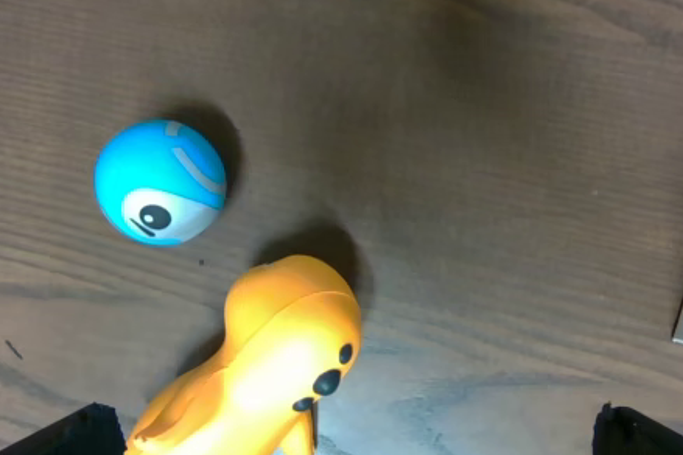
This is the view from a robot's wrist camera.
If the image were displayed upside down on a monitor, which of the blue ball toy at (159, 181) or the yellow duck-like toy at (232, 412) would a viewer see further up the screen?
the yellow duck-like toy

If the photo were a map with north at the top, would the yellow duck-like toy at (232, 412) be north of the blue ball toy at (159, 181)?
no

